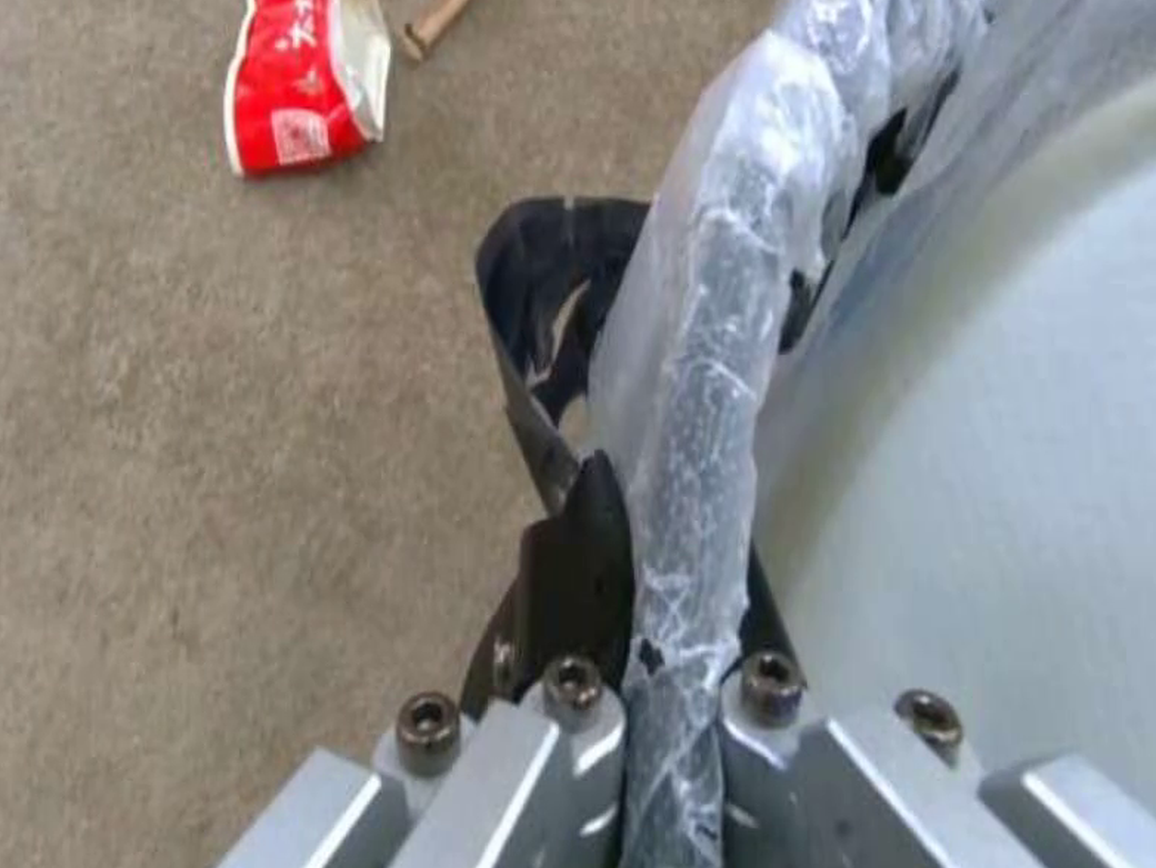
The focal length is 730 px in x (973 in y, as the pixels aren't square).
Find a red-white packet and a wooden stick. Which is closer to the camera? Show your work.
Red-white packet: pixel (305, 89), depth ~ 48.8 cm
Wooden stick: pixel (423, 33), depth ~ 55.7 cm
Depths: 48.8 < 55.7
Answer: red-white packet
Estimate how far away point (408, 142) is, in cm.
53.3
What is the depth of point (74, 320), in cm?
44.5
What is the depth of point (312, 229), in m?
0.49
